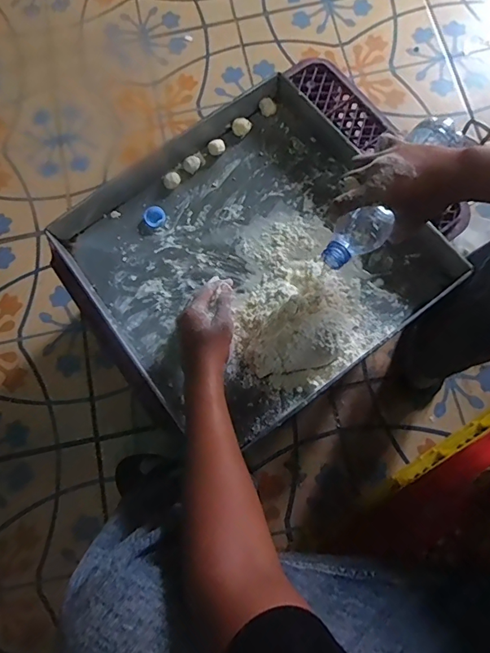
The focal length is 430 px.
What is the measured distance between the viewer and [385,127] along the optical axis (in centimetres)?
73.0

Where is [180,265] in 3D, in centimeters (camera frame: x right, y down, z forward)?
(-10.2, -9.7, 68.1)

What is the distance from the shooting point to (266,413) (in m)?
0.610

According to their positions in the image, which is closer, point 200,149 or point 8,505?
point 200,149

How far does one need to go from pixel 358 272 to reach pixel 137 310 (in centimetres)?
34.8

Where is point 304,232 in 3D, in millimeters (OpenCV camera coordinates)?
(95, -151, 684)

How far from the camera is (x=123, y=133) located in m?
1.059

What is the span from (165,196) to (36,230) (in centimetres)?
47.3

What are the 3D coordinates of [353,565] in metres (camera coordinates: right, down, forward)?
(0.113, 0.250, 0.448)

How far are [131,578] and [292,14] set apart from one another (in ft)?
4.334

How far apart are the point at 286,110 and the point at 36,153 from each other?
0.718m

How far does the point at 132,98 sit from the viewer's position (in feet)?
3.505

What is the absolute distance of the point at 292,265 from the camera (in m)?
0.667

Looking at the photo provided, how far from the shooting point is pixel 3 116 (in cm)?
112.5

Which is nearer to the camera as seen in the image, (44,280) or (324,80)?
(324,80)

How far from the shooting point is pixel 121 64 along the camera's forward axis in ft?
3.694

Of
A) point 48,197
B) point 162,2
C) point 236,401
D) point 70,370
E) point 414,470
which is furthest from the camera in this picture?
point 162,2

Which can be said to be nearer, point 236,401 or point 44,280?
point 236,401

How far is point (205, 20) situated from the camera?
3.792 ft

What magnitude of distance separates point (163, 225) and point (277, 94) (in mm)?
295

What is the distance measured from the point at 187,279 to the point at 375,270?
0.963 ft

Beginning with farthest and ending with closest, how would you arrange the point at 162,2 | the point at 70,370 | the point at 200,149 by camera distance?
1. the point at 162,2
2. the point at 70,370
3. the point at 200,149

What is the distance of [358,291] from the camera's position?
0.657 m
